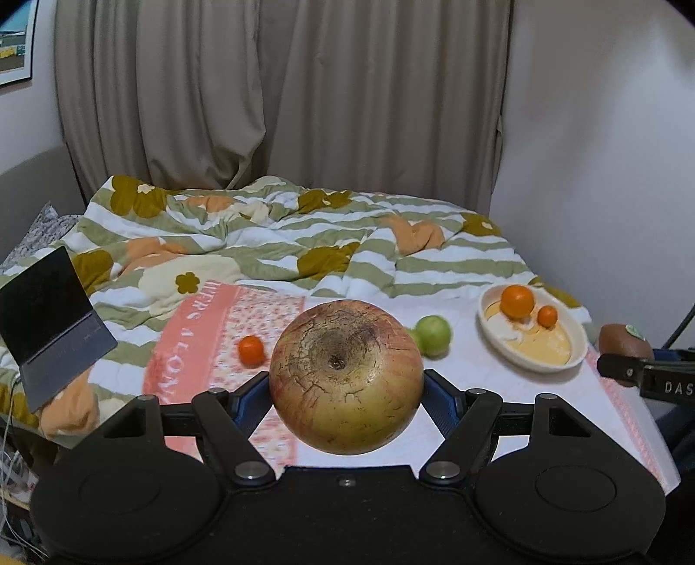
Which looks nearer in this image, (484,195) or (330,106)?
(330,106)

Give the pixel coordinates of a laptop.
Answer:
(48,317)

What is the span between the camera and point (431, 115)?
130.2 cm

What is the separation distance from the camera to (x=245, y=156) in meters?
1.233

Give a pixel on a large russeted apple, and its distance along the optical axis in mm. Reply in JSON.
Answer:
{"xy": [345, 377], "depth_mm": 121}

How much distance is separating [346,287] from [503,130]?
3.859 feet

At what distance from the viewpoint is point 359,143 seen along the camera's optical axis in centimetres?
140.0

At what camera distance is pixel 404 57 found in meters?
1.122

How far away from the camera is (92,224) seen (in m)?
0.850

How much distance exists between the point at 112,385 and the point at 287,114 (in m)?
1.248

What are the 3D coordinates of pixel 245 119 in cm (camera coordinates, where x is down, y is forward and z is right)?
(-76.4, 114.8, -43.0)

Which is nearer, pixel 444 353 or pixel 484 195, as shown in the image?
pixel 444 353

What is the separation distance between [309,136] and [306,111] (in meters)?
0.133

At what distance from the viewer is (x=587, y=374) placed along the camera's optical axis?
1.313ft

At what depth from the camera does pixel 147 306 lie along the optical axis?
2.357ft

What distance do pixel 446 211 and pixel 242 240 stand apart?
2.784 feet

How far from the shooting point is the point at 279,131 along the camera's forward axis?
1285mm

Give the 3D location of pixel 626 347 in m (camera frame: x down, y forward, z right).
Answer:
(0.034, 0.178, 0.212)

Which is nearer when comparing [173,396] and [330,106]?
[173,396]
